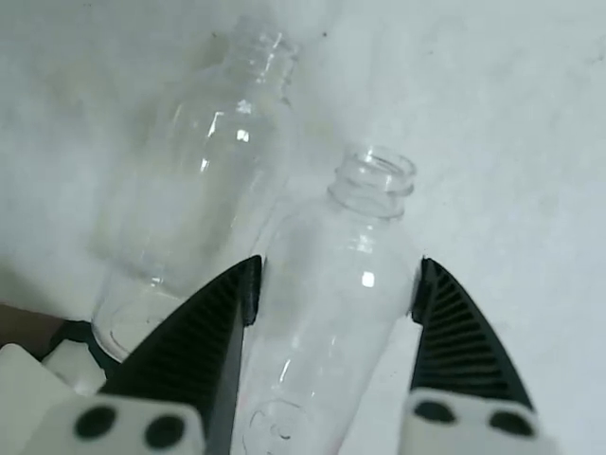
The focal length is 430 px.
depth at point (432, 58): 152 millimetres
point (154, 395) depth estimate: 80 millimetres
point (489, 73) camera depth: 155 millimetres
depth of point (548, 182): 174 millimetres
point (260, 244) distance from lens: 177 millimetres
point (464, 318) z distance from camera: 111 millimetres
